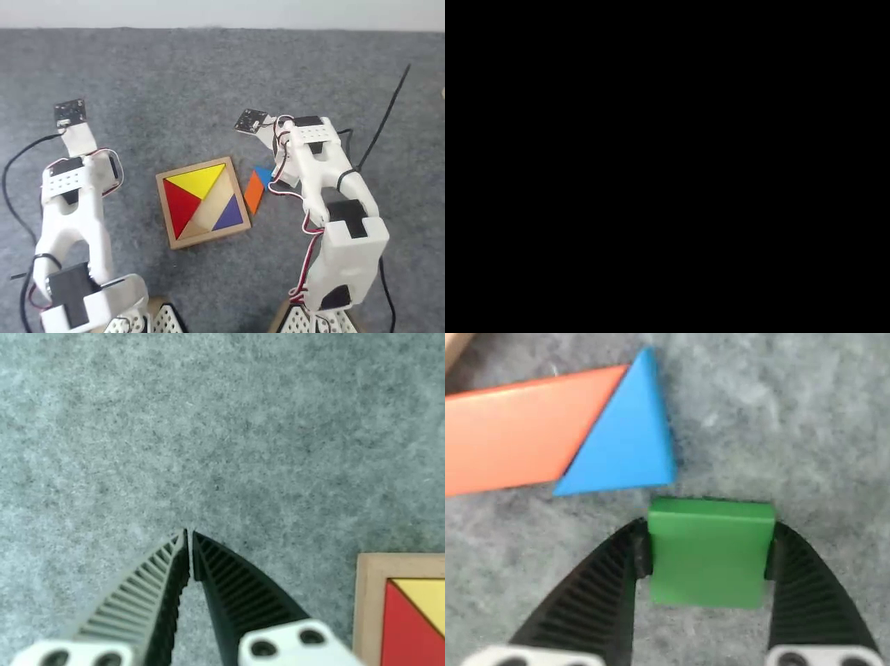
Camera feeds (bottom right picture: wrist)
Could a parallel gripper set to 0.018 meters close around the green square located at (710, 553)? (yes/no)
No.
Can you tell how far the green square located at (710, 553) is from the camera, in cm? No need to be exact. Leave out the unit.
11
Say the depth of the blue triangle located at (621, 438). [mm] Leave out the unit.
97
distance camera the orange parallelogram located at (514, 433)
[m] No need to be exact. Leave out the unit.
0.10
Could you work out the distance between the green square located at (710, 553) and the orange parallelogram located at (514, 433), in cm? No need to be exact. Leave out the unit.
6
